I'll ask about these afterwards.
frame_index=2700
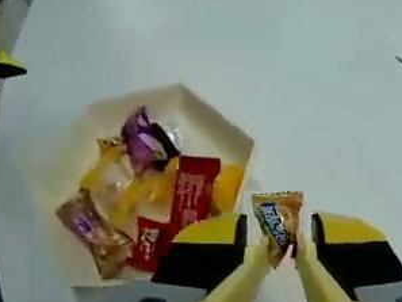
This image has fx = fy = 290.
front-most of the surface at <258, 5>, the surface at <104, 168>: The surface at <104, 168>.
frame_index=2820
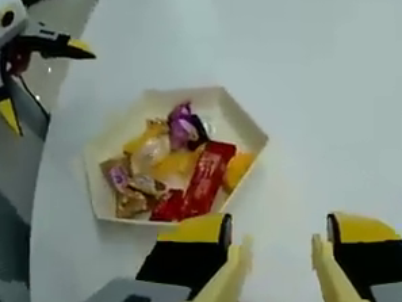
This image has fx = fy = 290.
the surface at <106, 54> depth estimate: 57.6 cm.
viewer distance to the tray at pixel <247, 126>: 32.6 cm.
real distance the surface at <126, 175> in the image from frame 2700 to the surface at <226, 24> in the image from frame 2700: 31.1 cm.
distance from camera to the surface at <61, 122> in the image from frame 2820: 44.0 cm.
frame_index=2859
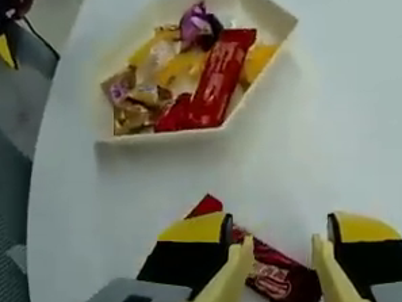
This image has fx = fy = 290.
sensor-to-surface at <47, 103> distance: 34.4 cm.
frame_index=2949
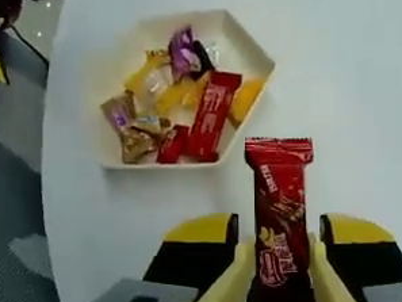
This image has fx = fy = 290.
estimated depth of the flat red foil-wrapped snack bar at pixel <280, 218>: 13.5 cm.
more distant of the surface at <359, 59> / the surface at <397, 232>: The surface at <359, 59>.
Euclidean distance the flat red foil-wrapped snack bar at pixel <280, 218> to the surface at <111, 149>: 20.6 cm.
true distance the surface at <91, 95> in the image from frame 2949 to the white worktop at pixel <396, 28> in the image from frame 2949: 39.4 cm.
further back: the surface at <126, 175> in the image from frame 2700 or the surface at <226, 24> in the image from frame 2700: The surface at <226, 24> in the image from frame 2700.
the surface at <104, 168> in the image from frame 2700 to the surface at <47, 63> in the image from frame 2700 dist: 33.5 cm.
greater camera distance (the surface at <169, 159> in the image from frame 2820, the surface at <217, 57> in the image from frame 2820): The surface at <217, 57> in the image from frame 2820.
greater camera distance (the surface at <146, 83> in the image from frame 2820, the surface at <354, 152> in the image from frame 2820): The surface at <146, 83> in the image from frame 2820.
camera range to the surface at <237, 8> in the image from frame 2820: 64.1 cm.
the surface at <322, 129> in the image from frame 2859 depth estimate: 18.7 cm.
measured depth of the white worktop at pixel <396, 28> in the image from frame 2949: 27.9 cm.
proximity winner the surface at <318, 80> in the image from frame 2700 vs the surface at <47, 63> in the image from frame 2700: The surface at <318, 80> in the image from frame 2700.
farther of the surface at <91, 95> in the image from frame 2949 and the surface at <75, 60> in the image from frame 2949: The surface at <75, 60> in the image from frame 2949.
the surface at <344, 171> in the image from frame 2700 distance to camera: 23.9 cm.
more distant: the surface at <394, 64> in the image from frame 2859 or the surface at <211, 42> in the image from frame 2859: The surface at <211, 42> in the image from frame 2859.
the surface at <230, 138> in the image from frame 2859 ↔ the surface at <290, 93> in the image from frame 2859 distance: 5.9 cm.
